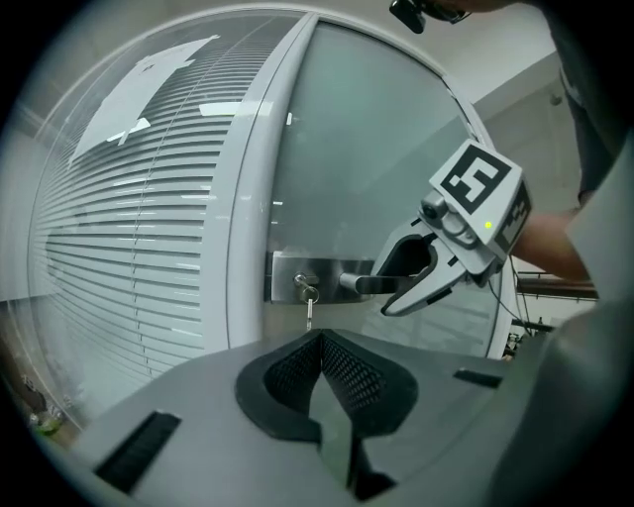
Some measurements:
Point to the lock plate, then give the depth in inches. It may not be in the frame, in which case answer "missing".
<297, 280>, 7.5 in

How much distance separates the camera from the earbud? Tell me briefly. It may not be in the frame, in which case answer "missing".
missing

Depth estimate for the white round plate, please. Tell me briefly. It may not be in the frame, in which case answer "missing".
missing

